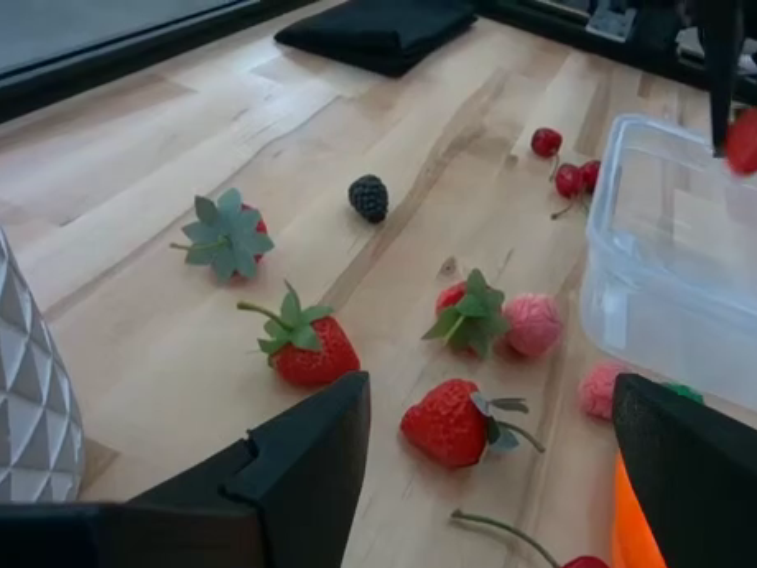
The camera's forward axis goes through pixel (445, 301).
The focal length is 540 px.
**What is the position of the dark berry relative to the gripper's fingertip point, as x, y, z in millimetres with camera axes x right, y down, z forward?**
-56, -77, 198

